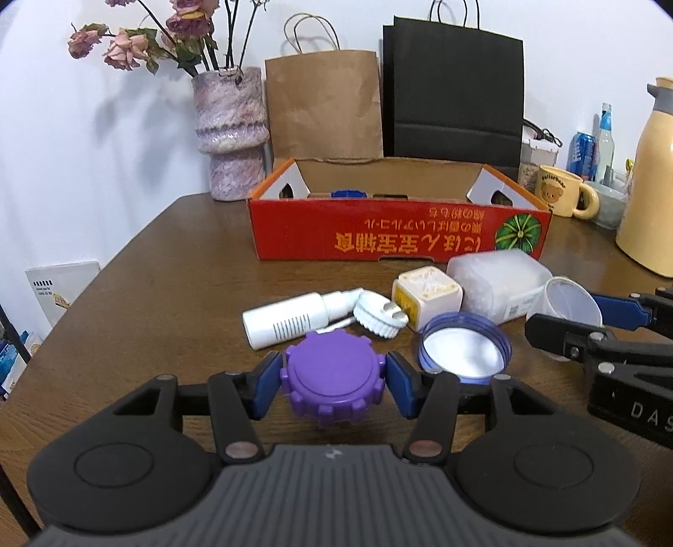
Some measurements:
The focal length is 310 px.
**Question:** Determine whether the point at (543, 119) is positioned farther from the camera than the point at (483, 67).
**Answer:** yes

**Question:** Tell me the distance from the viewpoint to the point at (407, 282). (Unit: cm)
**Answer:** ~24.0cm

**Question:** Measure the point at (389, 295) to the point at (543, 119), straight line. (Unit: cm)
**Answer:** ~65.6cm

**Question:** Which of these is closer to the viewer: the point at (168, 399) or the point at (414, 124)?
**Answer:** the point at (168, 399)

